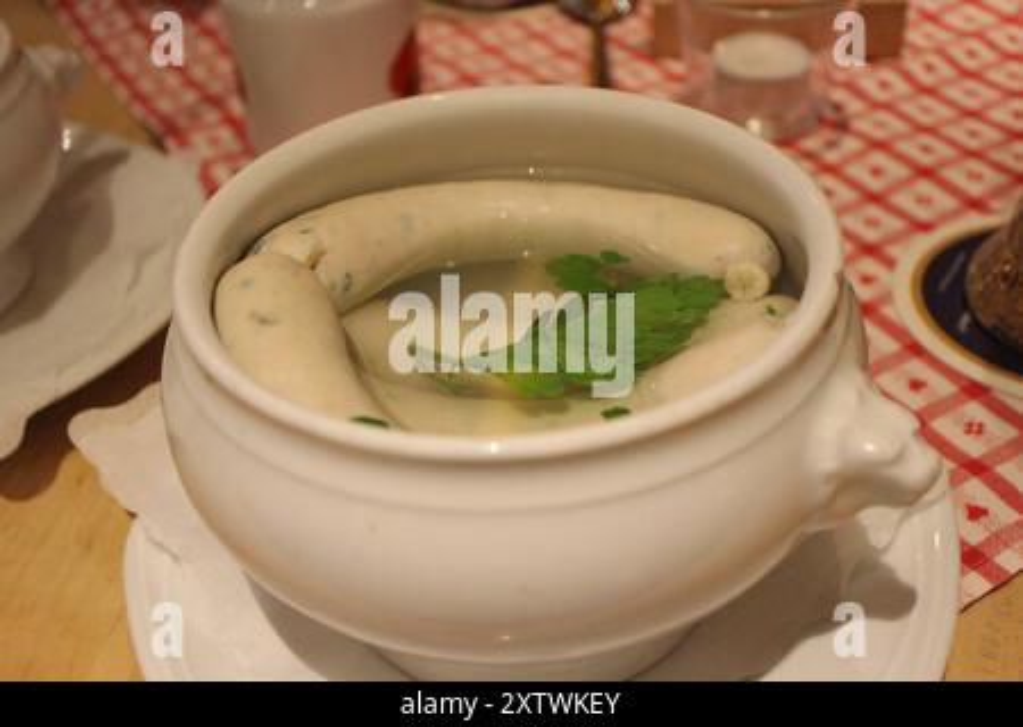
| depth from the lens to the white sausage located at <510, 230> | 49.9 cm |
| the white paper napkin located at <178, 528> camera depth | 47.8 cm |
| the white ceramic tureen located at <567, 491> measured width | 15.8 cm |
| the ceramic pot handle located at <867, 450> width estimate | 3.3 cm |
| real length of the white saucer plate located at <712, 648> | 20.0 cm |
